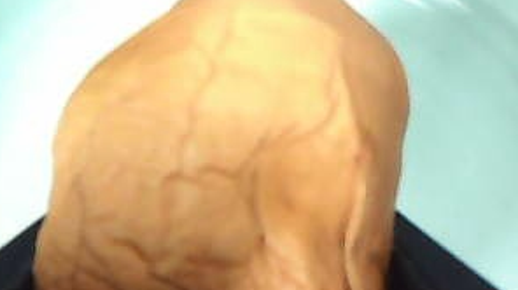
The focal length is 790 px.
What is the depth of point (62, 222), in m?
0.097
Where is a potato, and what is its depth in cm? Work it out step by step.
Position in the image: (216, 238)
Endpoints: (50, 210), (390, 236)
Size in the image = sqrt((390 - 50)**2 + (236 - 210)**2) = 341 px
Actual size ~ 4.3 cm
Depth = focal length * actual size / size in the image = 790 * 4.3 / 341 = 10.0 cm
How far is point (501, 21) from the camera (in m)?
0.191
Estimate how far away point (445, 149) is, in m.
0.192
